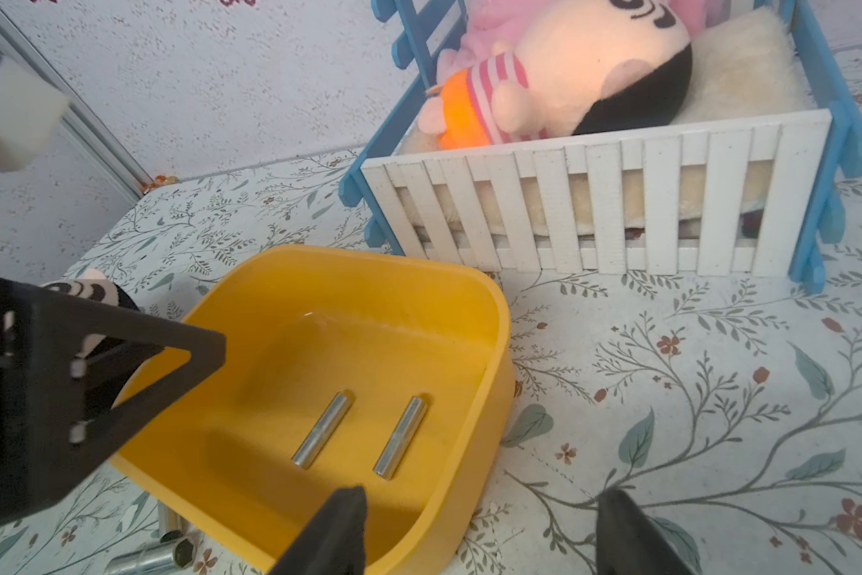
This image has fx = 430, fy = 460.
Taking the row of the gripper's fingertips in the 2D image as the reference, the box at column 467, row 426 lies above it.
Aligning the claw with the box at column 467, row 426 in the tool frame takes 1 cm to the left and 6 cm down.
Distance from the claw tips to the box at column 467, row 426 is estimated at 10 cm.
